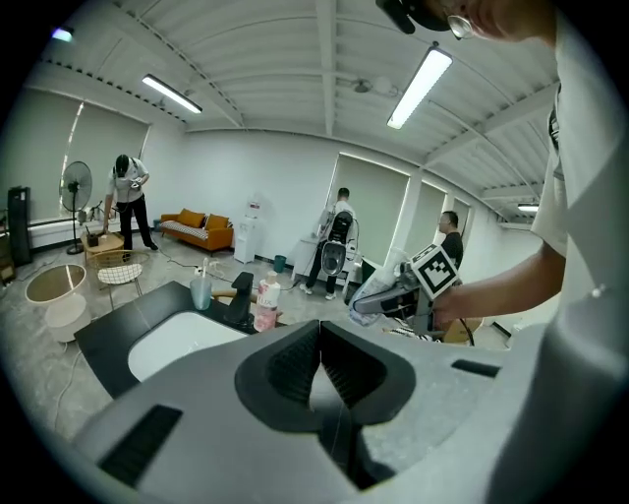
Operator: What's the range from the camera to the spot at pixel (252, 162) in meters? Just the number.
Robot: 2.62
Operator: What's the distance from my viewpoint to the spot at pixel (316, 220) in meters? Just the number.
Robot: 2.76
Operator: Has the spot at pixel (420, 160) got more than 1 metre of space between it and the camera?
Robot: yes
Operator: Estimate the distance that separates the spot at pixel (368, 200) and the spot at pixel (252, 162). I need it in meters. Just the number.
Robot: 2.43
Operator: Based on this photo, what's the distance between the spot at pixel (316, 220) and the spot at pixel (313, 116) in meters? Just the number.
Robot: 1.86
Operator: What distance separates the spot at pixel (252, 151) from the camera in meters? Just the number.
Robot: 2.57
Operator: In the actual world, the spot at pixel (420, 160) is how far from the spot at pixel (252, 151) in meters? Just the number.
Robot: 3.29
